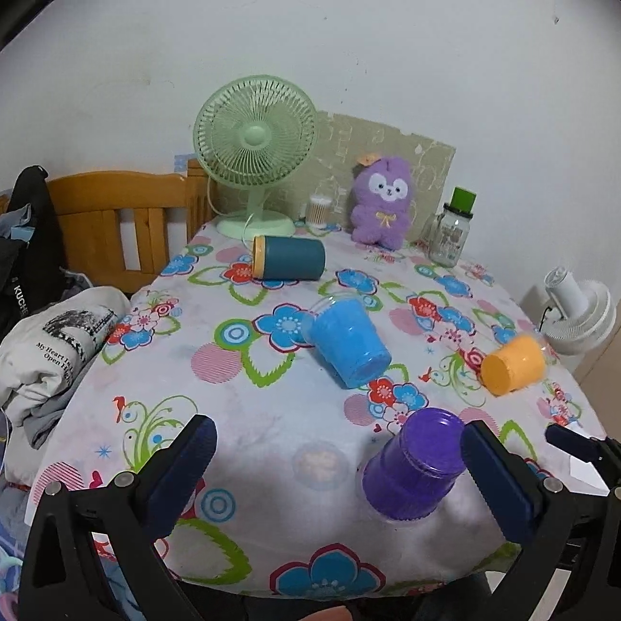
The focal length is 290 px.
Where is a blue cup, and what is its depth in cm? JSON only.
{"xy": [348, 342], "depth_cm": 27.8}
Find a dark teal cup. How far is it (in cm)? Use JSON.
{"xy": [291, 258], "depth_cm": 41.9}
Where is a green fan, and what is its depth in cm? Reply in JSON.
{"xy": [255, 158], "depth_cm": 41.6}
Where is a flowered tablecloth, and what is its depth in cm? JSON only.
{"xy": [257, 397], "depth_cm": 26.7}
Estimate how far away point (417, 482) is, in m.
0.16
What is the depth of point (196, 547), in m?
0.15
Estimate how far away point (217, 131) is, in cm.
37.5
